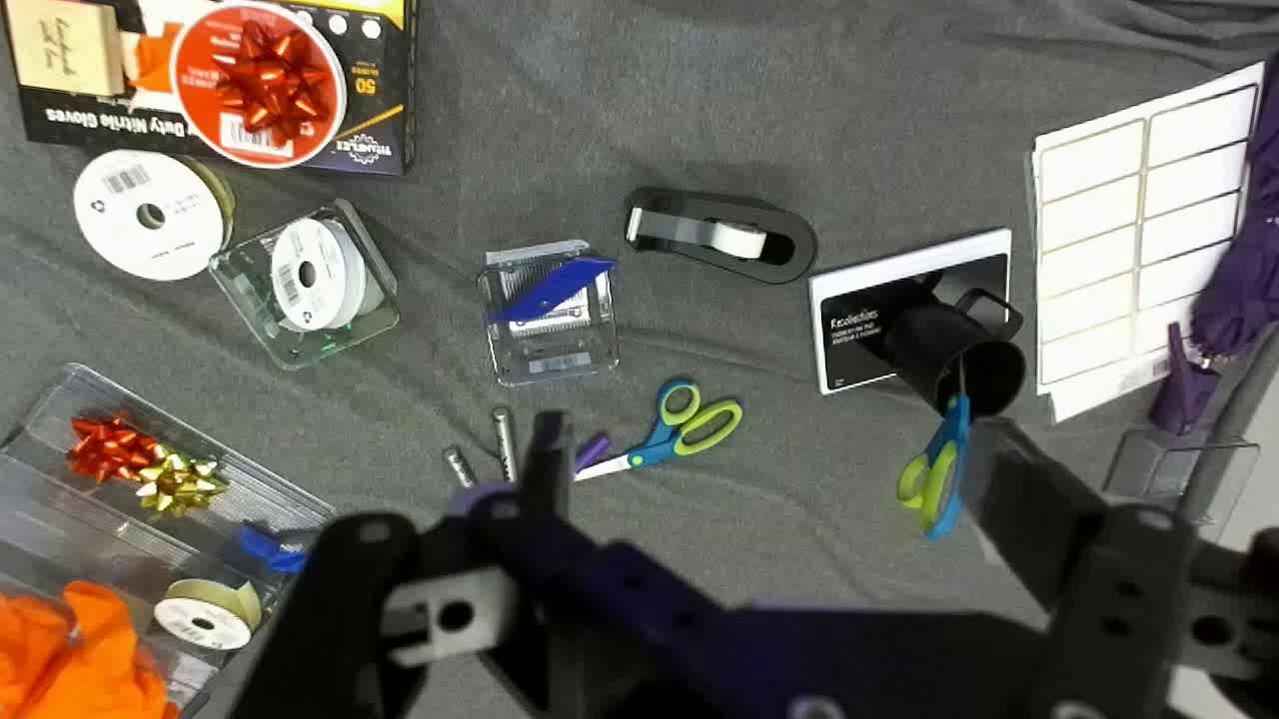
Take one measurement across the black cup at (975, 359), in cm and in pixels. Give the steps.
True size: about 11.8 cm
Edges: (920, 304), (1014, 398)
Size in the image = sqrt((1014 - 920)^2 + (398 - 304)^2) = 133 px
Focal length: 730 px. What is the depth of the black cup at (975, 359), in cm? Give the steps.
Depth = focal length * true size / size in the image = 730 * 11.8 / 133 = 64.8 cm
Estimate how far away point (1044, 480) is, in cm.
13.2
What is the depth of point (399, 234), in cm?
61.7
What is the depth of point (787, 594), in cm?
86.5
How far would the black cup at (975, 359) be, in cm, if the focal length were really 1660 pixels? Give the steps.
Depth = focal length * true size / size in the image = 1660 * 11.8 / 133 = 147.3 cm
